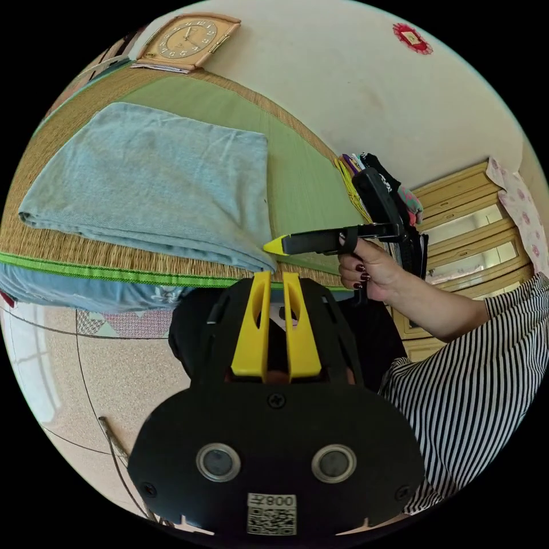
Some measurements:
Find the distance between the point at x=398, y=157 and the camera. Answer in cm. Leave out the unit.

95.5

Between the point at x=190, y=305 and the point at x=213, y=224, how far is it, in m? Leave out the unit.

0.134

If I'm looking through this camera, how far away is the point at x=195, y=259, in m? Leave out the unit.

0.235

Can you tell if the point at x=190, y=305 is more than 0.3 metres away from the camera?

no

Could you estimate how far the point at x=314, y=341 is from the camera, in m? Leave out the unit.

0.074

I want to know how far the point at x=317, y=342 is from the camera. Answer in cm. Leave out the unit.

7.3

